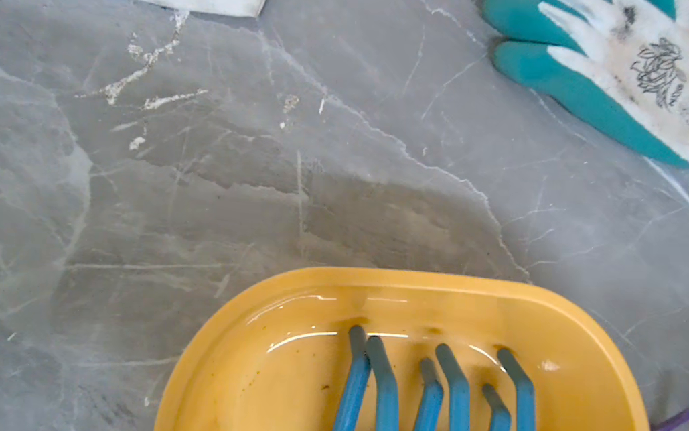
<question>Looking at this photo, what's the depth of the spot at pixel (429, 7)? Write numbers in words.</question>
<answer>Twenty-seven centimetres.</answer>
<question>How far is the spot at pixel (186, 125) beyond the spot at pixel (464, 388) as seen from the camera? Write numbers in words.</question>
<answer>Five centimetres.</answer>
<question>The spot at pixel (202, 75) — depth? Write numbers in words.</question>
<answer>Twenty-three centimetres.</answer>
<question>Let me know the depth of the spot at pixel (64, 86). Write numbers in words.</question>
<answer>Twenty-two centimetres.</answer>
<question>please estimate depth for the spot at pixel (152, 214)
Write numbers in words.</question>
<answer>Twenty-one centimetres.</answer>
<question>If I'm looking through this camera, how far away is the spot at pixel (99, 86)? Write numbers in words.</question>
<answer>Twenty-three centimetres.</answer>
